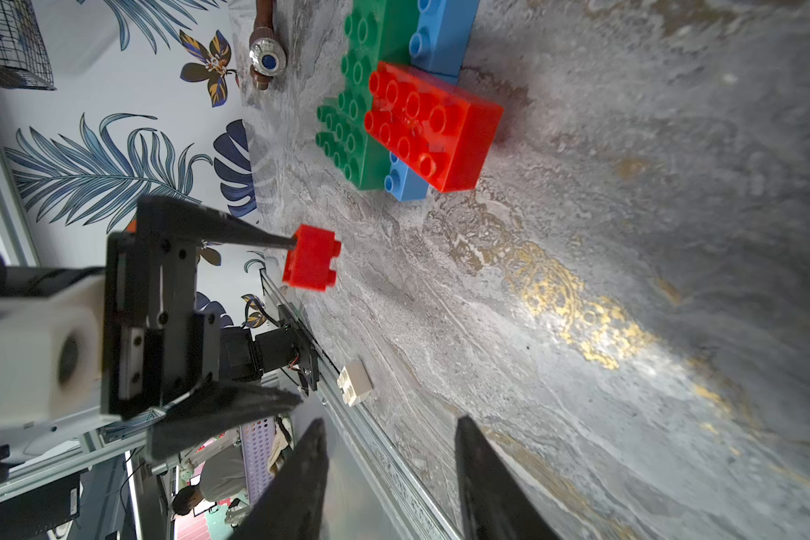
- From what you can see on screen, is the green brick seen at (357, 154) up or down from the blue brick seen at (438, 42)?
- down
- right or left: which way should the green brick seen at (357, 154) be moved, in this photo, to come into line with the gripper?
- right
- Looking at the picture, are the fingertips to the right or to the left of the blue brick seen at (438, 42)?
- left
- Would the gripper's fingertips be short of the blue brick seen at (438, 42) after a 200 millimeters push forward? (Y/N)
- N
